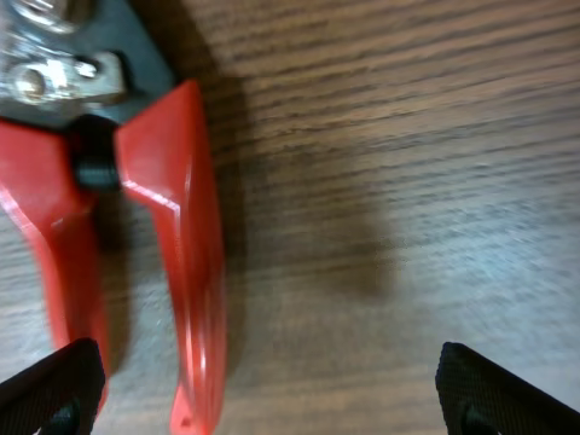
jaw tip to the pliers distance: 75 mm
